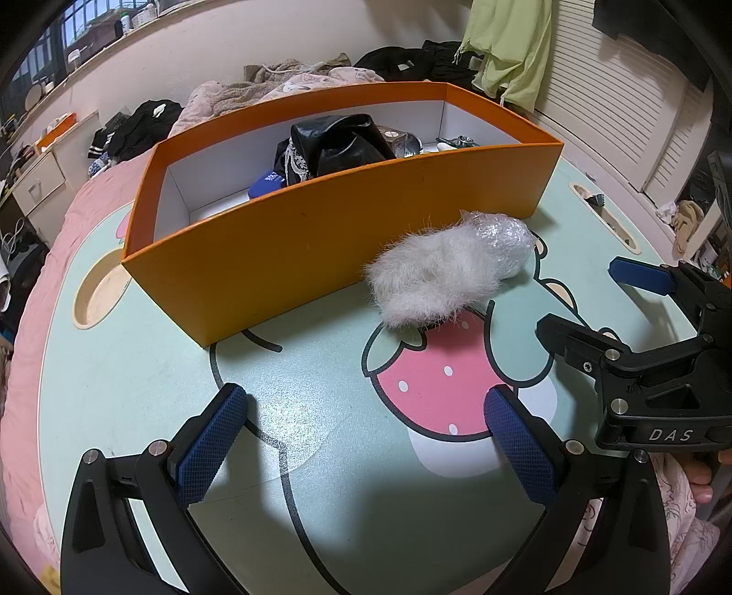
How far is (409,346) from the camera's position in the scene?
0.125 meters

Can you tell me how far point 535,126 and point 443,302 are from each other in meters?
0.154

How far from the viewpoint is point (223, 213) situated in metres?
0.078

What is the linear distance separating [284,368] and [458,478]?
0.088 m

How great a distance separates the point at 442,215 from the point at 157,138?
1.205 metres

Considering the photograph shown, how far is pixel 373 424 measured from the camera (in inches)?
4.21

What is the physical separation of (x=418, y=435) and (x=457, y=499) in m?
0.033

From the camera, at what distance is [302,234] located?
10.0 centimetres

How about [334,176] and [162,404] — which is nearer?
[334,176]

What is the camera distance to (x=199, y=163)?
0.508 ft

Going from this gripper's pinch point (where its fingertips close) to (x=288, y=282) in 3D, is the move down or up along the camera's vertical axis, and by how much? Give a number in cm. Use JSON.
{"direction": "up", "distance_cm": 4.5}

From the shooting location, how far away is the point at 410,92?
179mm

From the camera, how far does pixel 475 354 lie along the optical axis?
4.82 inches

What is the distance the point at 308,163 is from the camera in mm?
103

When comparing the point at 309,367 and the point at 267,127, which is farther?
the point at 267,127

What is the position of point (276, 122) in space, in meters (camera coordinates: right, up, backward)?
(-0.061, 0.129, -0.161)

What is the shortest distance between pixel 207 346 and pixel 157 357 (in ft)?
0.112

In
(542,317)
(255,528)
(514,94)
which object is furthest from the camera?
(514,94)

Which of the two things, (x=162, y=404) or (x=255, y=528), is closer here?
(x=255, y=528)

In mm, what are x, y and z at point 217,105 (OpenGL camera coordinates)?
(-509, 703, -700)

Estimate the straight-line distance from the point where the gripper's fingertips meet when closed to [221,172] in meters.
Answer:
0.173

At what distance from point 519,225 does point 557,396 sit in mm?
87

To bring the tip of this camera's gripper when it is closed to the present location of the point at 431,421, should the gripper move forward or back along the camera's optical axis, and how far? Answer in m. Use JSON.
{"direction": "back", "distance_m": 0.024}

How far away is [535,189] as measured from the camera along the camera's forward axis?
14.8 centimetres

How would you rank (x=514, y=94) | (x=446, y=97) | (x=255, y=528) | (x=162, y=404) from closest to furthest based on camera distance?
(x=255, y=528), (x=162, y=404), (x=446, y=97), (x=514, y=94)

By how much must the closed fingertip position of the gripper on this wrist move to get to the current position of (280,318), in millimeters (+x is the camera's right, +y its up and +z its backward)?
(-40, 29, -3)

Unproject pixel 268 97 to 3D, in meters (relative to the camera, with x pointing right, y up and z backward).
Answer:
(-0.185, 0.411, -0.417)
